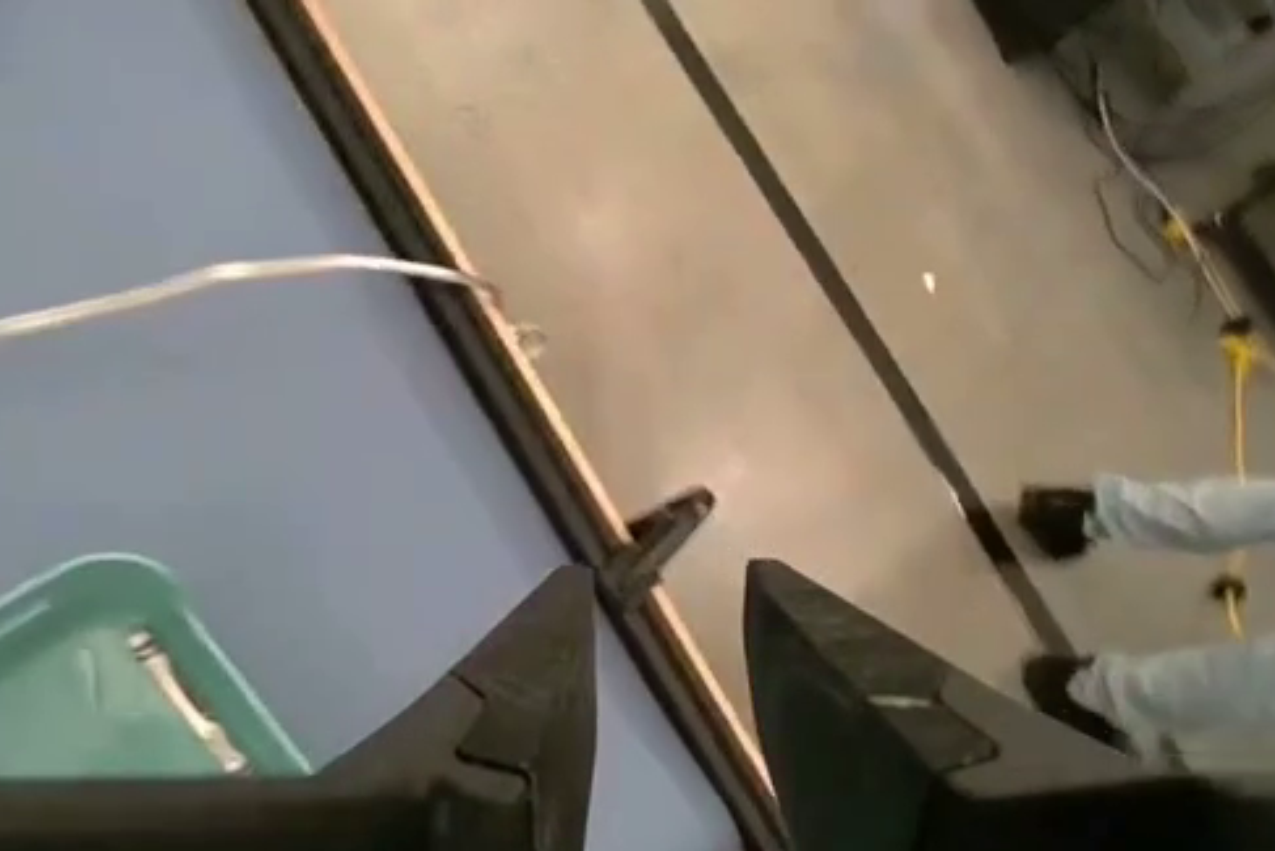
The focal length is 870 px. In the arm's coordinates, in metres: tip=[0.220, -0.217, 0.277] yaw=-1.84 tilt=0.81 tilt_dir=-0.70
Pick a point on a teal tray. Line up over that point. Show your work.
Teal tray: at (32, 695)
Going straight down, the gripper lands at: (321, 738)
Offset right in the picture ≈ -0.106 m
Offset up in the picture ≈ 0.011 m
Picture right, in the arm's axes = (cos(yaw), sin(yaw)) = (cos(-1.84), sin(-1.84)) = (-0.266, -0.964)
Picture up, in the arm's axes = (-sin(yaw), cos(yaw)) = (0.964, -0.266)
Move = offset right × picture right + offset up × picture up = -0.106 × (-0.266, -0.964) + 0.011 × (0.964, -0.266) = (0.039, 0.099) m
Target = tip + move = (0.220, -0.217) + (0.039, 0.099) = (0.259, -0.118) m
Length of the move = √(0.039² + 0.099²) = 0.106 m
Already lined up (within 0.02 m)? 0.106 ≥ 0.02, so no
